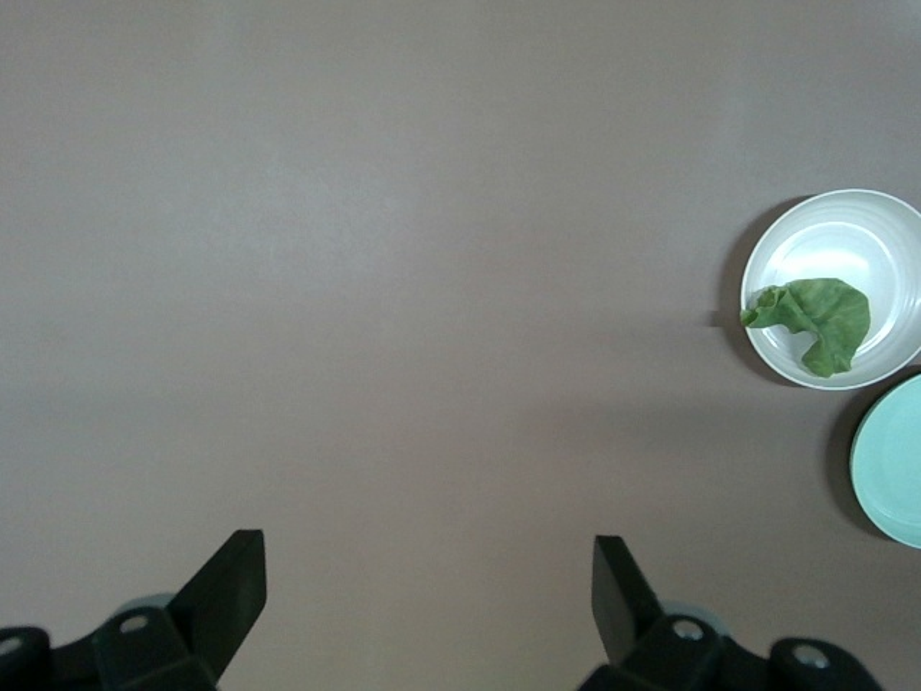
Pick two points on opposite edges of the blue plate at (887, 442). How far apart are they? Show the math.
True span ~ 15.0 cm
Opposite edges: (885, 395), (885, 533)
Span in the image = 533 - 395 = 138 px
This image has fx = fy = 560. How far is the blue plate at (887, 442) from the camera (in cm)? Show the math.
Depth = focal length * true span / span in the image = 560 * 15.0 / 138 = 60.9 cm
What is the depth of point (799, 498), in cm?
60.4
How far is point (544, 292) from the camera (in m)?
0.58
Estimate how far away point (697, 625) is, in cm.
10.5
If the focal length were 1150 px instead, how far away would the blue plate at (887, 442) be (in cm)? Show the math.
Depth = focal length * true span / span in the image = 1150 * 15.0 / 138 = 125.0 cm
